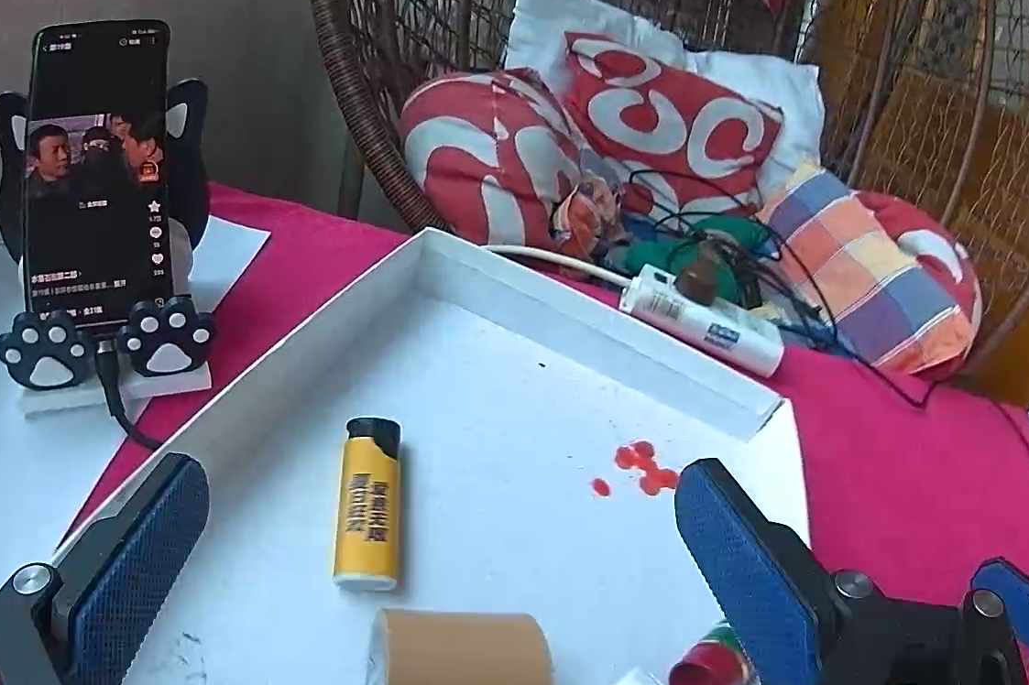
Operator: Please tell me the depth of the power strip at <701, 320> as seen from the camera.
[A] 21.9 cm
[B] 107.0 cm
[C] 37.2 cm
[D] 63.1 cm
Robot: C
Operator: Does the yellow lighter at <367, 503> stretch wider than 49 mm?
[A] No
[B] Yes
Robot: A
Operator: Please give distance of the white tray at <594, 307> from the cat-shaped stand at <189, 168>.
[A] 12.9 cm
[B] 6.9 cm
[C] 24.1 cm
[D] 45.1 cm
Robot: C
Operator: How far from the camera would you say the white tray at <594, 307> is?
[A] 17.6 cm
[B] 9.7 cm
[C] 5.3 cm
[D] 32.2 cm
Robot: D
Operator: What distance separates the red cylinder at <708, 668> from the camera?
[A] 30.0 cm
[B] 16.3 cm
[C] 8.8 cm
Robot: B
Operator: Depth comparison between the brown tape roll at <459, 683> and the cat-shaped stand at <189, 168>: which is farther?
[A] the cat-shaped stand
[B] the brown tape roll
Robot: A
